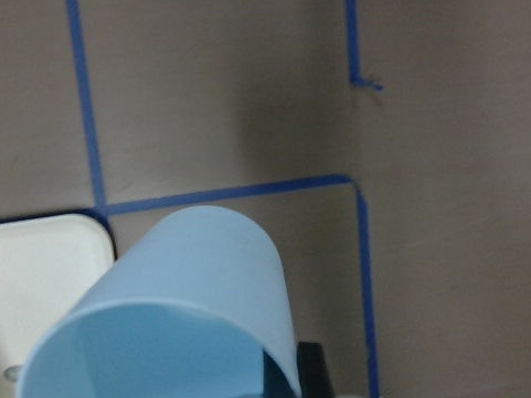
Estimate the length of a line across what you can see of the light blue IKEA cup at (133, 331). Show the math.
Actual size ≈ 7.6 cm
Edge pixels: (33, 349), (287, 304)
Size in the image = √((287 − 33)² + (349 − 304)²) = 258 px
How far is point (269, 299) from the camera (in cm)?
15.6
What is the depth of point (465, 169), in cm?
50.7
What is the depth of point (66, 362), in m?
0.163
